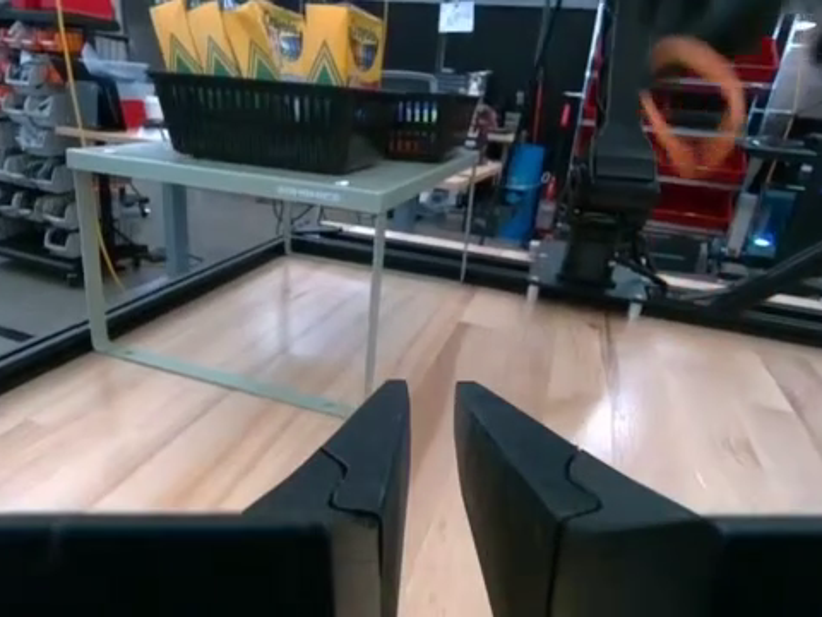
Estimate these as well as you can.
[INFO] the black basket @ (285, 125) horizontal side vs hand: left
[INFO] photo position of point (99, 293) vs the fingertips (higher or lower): higher
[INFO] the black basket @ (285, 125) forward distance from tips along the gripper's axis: 10.8 inches
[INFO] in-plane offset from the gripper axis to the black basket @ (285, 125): left by 2.9 inches / up by 1.9 inches
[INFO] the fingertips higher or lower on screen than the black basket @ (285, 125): lower
